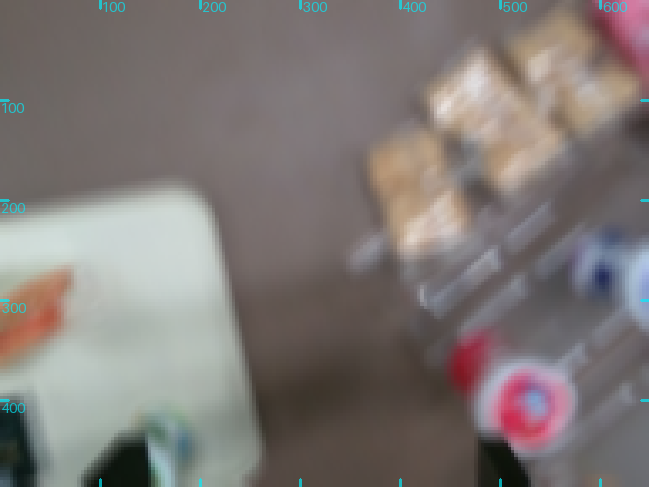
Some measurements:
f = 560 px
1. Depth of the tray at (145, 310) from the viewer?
It's roughly 476 millimeters from the lens.
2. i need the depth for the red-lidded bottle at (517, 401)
The red-lidded bottle at (517, 401) sits about 321 millimeters away.
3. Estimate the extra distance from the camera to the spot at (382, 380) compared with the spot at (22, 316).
The spot at (382, 380) is 70 millimeters farther back.
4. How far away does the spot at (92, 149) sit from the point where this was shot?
It's about 463 millimeters away.
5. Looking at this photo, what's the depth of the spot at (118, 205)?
Roughly 466 millimeters.
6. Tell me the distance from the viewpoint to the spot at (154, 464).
About 451 millimeters from the camera.
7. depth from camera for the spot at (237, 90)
That's 462 millimeters.
